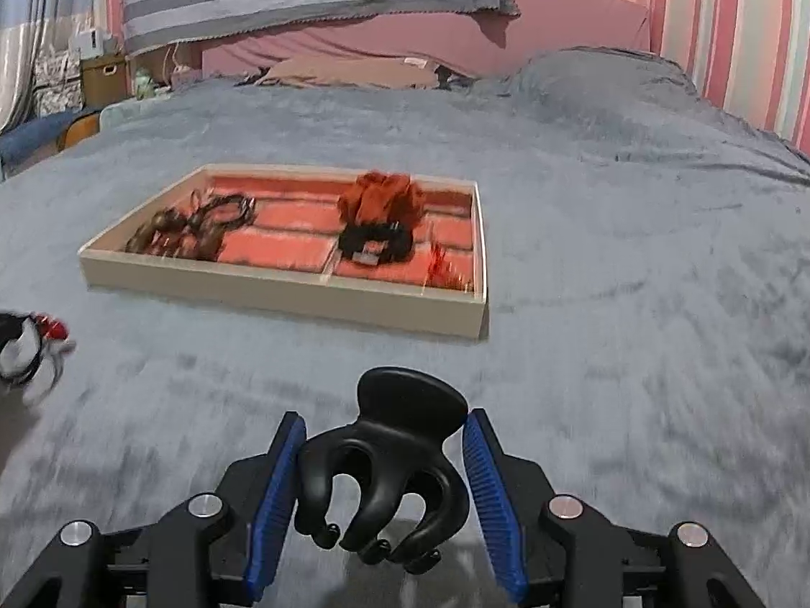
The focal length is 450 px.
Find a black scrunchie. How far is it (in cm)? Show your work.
Pixel: (393, 233)
Edges: (338, 245), (413, 242)
Span in pixels = sqrt((413 - 338)**2 + (245 - 242)**2) = 75 px
Real span ~ 6.5 cm
Distance = focal length * real span / span in pixels = 450 * 6.5 / 75 = 39.0 cm
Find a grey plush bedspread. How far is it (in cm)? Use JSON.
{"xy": [721, 340], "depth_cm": 26.9}
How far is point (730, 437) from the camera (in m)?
0.203
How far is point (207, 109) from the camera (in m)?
1.025
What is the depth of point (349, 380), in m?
0.257
